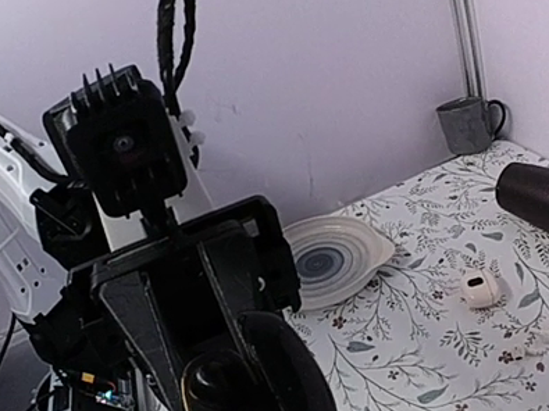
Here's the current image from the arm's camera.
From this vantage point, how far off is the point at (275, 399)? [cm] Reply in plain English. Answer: The point at (275, 399) appears at a camera distance of 12.5 cm.
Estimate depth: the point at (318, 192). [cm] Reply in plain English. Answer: The camera is separated from the point at (318, 192) by 83.7 cm.
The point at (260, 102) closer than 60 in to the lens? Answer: Yes.
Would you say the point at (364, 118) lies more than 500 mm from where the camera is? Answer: Yes.
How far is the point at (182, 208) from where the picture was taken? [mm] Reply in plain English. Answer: From where the picture was taken, the point at (182, 208) is about 214 mm away.
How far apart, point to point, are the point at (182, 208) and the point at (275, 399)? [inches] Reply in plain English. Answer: Taking depth into account, the point at (182, 208) and the point at (275, 399) are 4.4 in apart.
